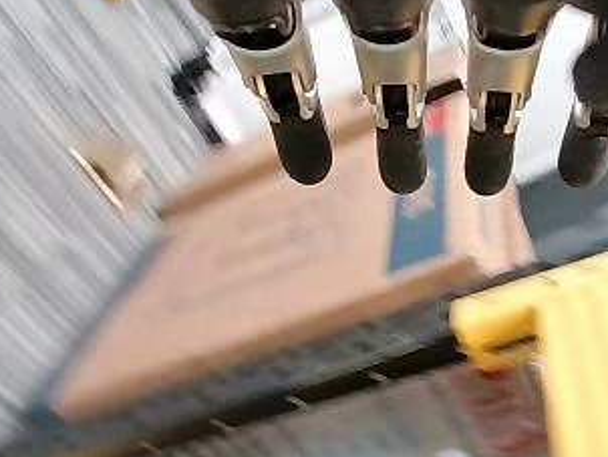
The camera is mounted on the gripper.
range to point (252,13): 10 cm
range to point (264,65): 13 cm
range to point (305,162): 18 cm
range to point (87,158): 109 cm
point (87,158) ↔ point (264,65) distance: 102 cm
